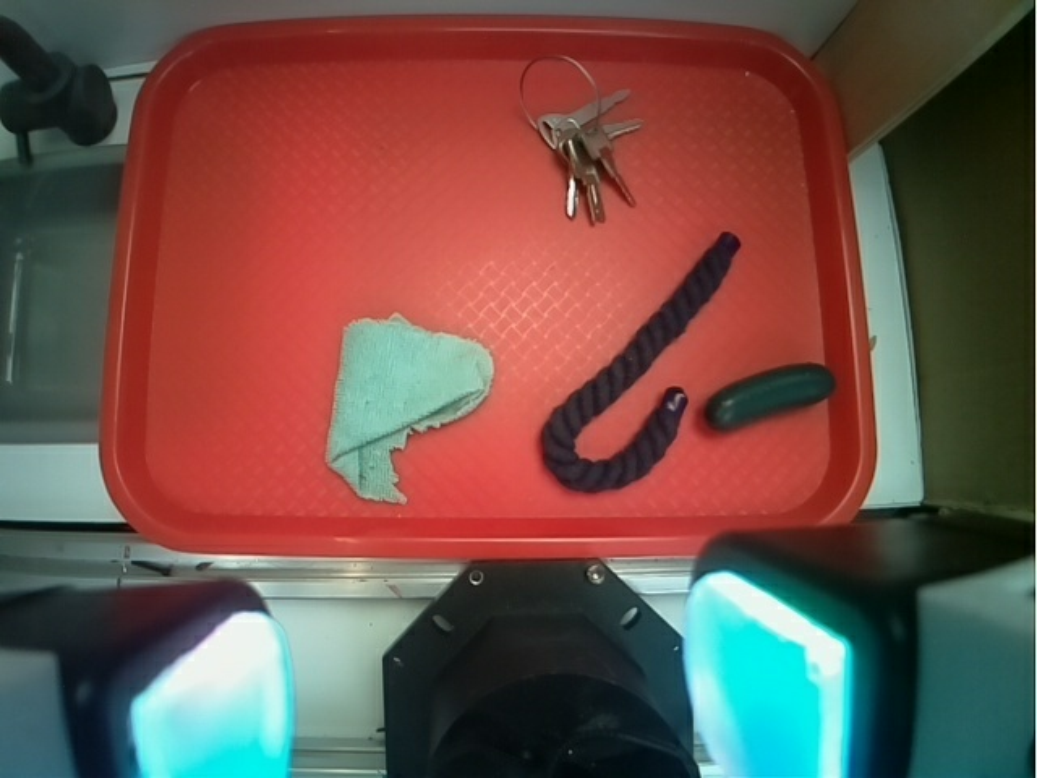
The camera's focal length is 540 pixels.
1. What is the distance between the camera and the red tray at (x=245, y=195)?
0.307 metres
2. What's the physical length of the plastic pickle at (x=772, y=396)?
0.077 metres
3. Set the gripper width for the plastic pickle at (x=772, y=396): how wide is it?
0.024 metres
